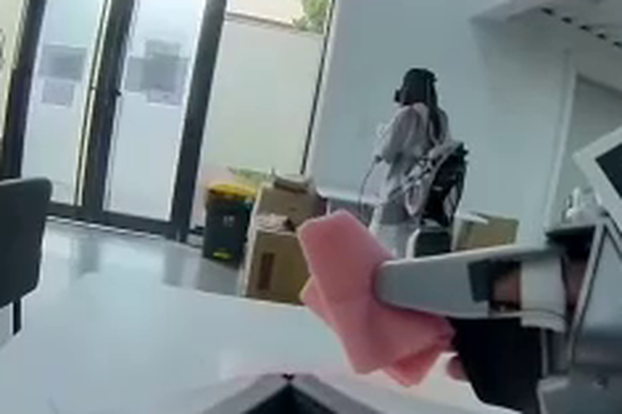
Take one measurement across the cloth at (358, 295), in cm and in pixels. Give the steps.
Actual span ≈ 11.1 cm
Opposite edges: (301, 228), (426, 375)
Span in pixels = √((426 − 301)² + (375 − 228)²) = 193 px
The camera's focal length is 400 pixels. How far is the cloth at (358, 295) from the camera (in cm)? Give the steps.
Distance = focal length × actual span ÷ span in pixels = 400 × 11.1 ÷ 193 = 23.0 cm
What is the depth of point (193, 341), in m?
0.48
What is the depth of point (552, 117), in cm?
316.3
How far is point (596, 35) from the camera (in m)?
3.08
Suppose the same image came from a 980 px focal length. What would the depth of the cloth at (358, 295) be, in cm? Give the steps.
Distance = focal length × actual span ÷ span in pixels = 980 × 11.1 ÷ 193 = 56.4 cm
